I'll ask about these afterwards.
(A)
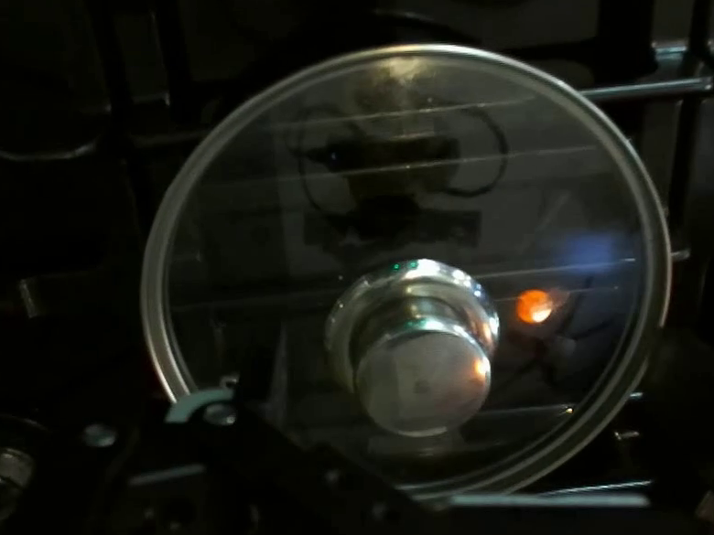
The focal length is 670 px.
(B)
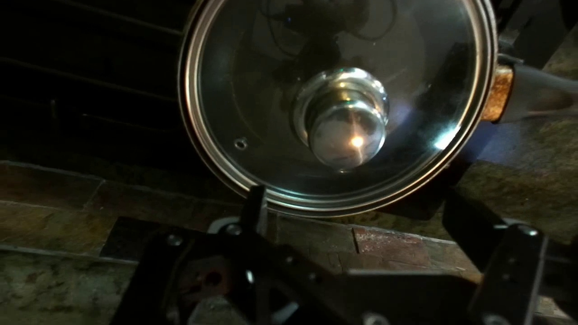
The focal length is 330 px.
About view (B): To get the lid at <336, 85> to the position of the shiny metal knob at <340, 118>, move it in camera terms 1 millimeter right, 20 millimeters down and 11 millimeters back.
